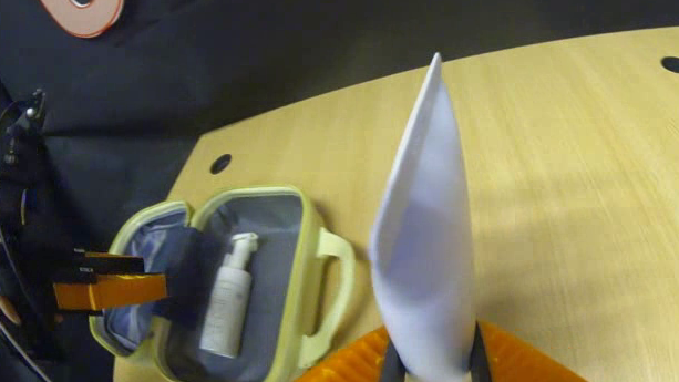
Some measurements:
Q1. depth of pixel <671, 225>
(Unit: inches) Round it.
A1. 10

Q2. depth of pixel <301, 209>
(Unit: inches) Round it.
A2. 17

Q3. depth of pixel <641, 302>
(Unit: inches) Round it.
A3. 9

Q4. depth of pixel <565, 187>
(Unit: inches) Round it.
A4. 14

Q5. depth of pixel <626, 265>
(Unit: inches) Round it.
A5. 10

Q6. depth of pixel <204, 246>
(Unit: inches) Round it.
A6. 19

